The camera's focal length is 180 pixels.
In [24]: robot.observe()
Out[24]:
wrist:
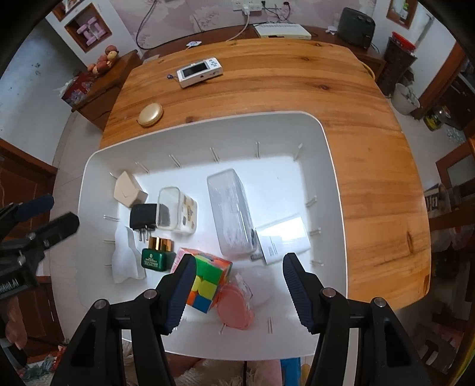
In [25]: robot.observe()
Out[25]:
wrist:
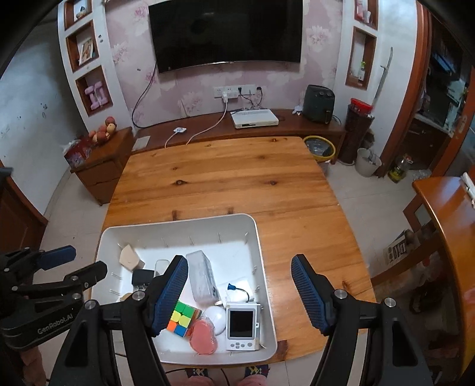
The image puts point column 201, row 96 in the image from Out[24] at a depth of 11.2 in.
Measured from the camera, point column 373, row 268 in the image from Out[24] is 7.8 in away.
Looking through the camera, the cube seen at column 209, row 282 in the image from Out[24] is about 6.6 in away.
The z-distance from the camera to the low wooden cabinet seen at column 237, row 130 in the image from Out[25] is 45.6 in.
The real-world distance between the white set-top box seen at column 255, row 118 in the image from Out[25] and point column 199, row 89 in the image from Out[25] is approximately 19.7 in.
